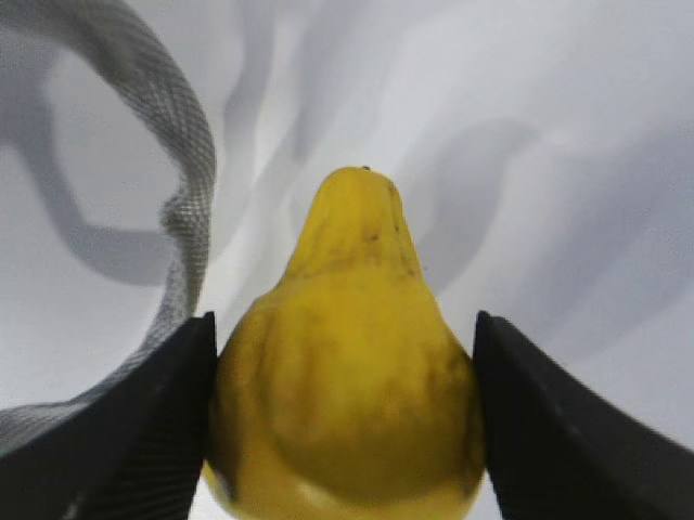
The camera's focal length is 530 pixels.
What's the camera's distance to the spot at [103, 158], in cm? No need to be exact.
Answer:
18
Find the distance between the spot at [581, 26] and the camera. Use cm. No need to be exact.
Answer:
18
camera to the spot at [84, 187] distance pls
Use cm. No need to be exact.
Answer:
18
For this image, determine the depth of the pear at [347, 369]. Use cm. No need to be exact.
Answer:
9
